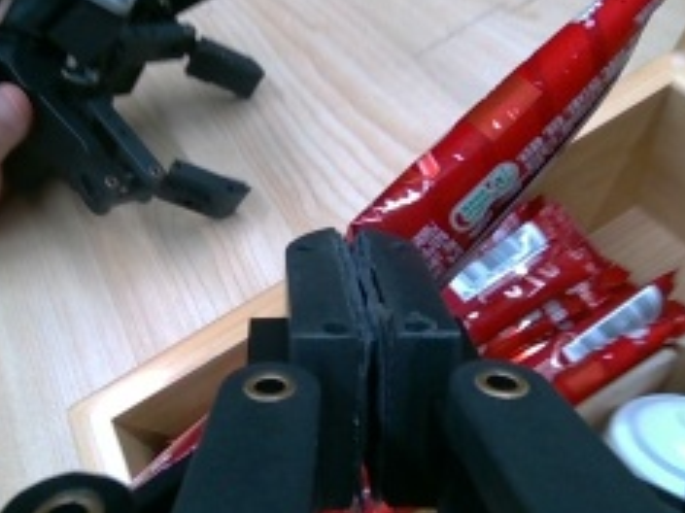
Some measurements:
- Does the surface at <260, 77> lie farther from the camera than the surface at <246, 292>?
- Yes.
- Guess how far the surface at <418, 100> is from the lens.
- ~33.4 cm.
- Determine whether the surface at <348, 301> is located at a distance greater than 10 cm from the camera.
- No.
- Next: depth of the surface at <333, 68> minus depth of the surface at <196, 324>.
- ~8.0 cm.
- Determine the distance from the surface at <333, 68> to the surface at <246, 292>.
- ~15.1 cm.
